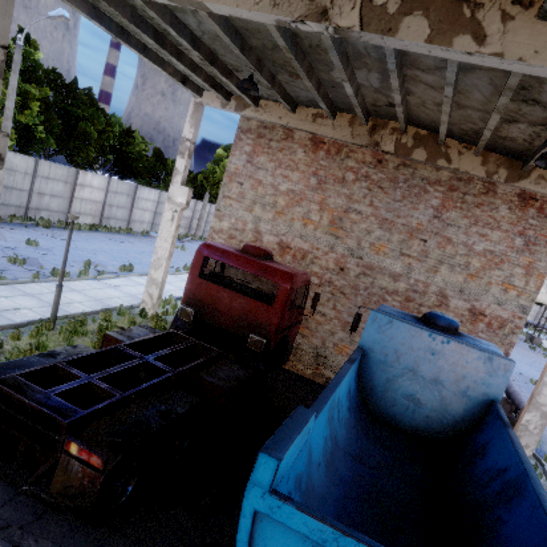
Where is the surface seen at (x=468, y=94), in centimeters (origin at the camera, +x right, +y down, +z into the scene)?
(397, -359, 903)

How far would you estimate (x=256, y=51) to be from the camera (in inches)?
401

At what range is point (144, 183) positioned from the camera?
43.1 meters

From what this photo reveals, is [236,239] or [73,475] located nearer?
[73,475]

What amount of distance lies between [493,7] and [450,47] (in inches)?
23.6

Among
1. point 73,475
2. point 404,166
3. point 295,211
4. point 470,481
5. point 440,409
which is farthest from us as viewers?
point 295,211

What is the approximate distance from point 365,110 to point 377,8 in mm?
6322

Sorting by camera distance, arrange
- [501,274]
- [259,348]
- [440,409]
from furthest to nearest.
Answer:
[501,274] > [259,348] > [440,409]

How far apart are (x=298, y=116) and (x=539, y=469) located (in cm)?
1334

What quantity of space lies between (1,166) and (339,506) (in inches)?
341

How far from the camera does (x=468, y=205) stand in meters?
12.7

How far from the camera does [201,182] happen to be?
47.1 meters

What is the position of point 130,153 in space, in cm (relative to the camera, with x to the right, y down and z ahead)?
(-1213, -1001, 3739)

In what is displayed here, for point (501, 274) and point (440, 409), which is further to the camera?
point (501, 274)

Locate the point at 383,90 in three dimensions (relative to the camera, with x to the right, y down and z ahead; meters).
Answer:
(2.63, -4.32, 10.65)

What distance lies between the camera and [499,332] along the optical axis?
12439 mm

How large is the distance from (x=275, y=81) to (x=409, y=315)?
22.9 feet

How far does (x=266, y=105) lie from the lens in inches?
547

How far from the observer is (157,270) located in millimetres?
15431

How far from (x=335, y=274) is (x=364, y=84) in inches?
225

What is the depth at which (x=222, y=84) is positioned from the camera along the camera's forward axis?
1347 cm

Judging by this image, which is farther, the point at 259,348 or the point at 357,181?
the point at 357,181

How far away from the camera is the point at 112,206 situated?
104 feet
